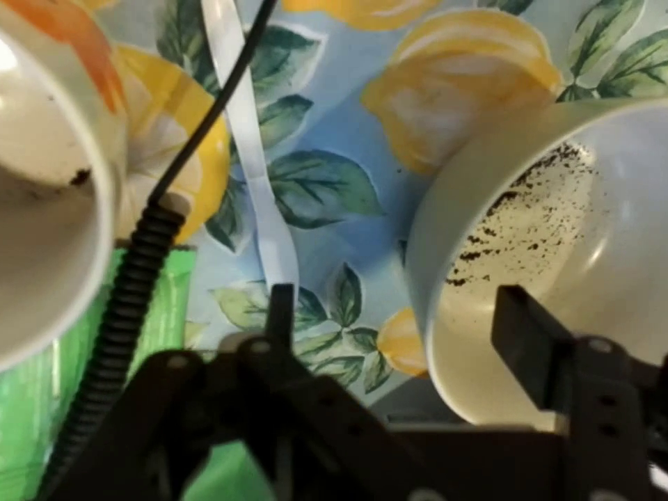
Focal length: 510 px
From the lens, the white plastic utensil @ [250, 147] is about 20.1 cm away.
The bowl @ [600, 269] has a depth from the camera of 26.0 cm.
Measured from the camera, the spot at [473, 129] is 22.6 cm away.
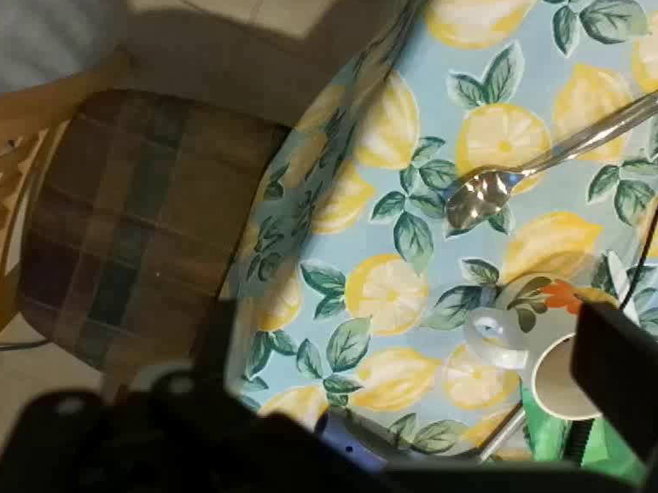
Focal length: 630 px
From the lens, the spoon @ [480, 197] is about 51.8 cm away.
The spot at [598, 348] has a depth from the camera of 15.2 cm.
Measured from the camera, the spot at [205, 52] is 113.2 cm away.
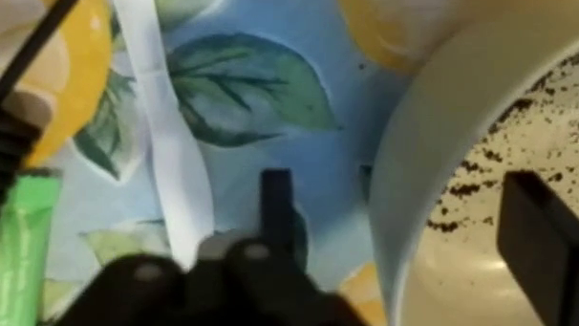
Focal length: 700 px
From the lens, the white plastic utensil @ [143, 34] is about 18.7 cm away.
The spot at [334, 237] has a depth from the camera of 23.8 cm.
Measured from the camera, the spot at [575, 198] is 24.6 cm away.
